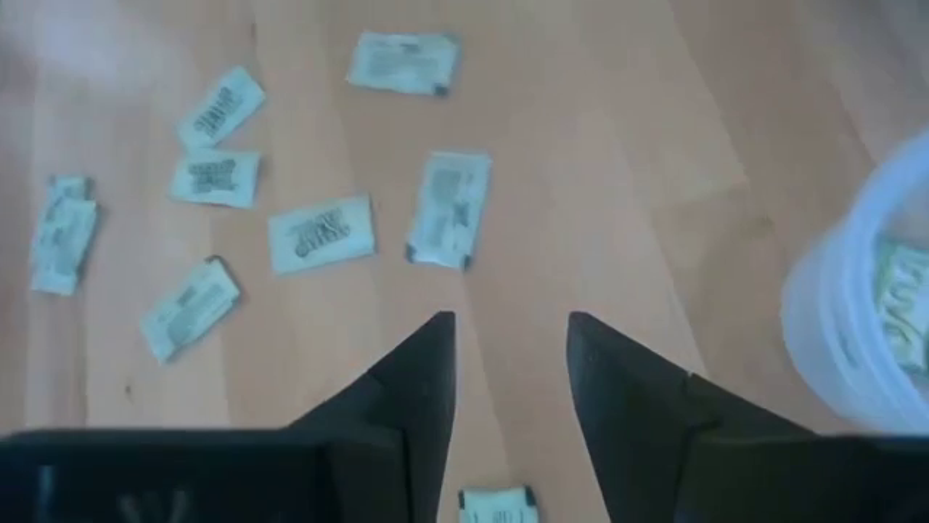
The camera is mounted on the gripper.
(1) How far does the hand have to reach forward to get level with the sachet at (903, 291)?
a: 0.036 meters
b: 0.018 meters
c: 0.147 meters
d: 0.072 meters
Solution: d
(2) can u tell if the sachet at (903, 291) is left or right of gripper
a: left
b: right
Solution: b
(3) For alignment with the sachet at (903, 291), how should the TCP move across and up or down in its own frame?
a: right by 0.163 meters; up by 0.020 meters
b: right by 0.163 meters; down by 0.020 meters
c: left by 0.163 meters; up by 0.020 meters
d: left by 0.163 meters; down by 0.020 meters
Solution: b
